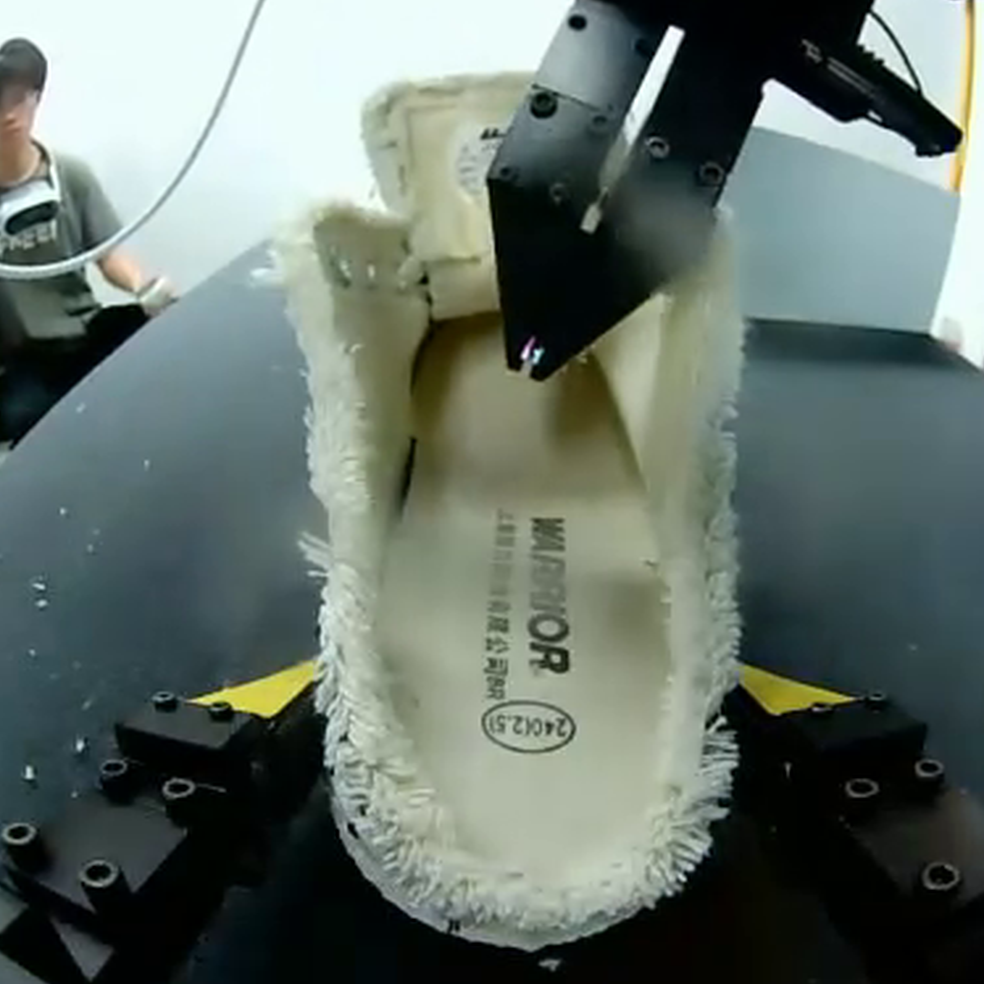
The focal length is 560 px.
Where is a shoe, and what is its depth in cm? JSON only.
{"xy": [527, 553], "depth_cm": 13.8}
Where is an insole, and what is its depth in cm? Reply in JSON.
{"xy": [519, 614], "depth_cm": 12.4}
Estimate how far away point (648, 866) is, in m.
0.070
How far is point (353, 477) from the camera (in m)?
0.105
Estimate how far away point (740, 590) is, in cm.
15.8
